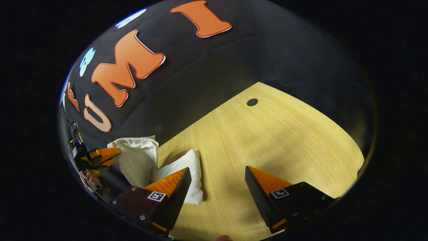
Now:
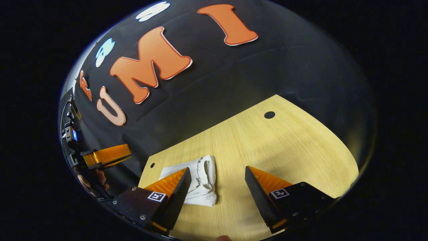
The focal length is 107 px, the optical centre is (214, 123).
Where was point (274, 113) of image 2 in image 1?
[257, 100]
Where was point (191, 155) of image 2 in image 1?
[178, 152]
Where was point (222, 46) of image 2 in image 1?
[195, 39]
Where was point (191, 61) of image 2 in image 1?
[164, 57]
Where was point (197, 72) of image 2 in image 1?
[172, 67]
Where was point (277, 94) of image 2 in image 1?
[259, 81]
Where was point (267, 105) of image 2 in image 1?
[249, 93]
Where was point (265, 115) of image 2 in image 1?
[248, 103]
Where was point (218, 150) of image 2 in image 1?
[202, 144]
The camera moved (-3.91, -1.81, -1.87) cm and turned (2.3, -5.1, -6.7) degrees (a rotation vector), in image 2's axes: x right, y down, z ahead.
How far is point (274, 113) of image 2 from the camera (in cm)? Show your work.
In image 1: (257, 100)
Lens distortion: too large to triangulate
Depth ≈ 44.0 cm
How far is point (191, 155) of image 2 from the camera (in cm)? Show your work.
In image 1: (178, 152)
Lens distortion: too large to triangulate
Depth ≈ 53.6 cm
